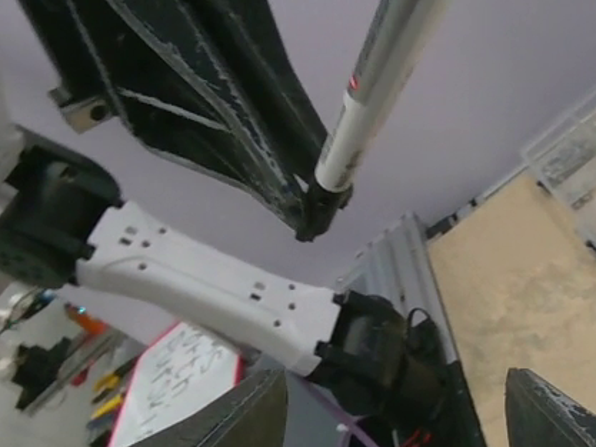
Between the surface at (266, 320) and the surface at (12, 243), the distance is 18.4 cm.
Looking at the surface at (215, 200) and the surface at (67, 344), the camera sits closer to the surface at (215, 200).
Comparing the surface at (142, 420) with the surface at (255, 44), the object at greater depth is the surface at (142, 420).
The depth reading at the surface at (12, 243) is 46.6 cm.
